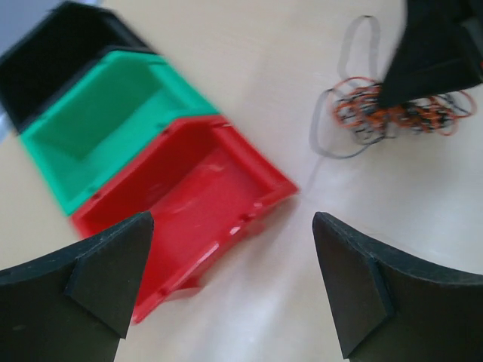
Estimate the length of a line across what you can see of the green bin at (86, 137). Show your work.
Actual size: about 17.8 cm
Opposite edges: (39, 168), (176, 73)
Size in pixels = sqrt((176 - 39)^2 + (168 - 73)^2) = 167 px
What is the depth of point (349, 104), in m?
0.306
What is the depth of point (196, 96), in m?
0.329
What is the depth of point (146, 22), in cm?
42.6
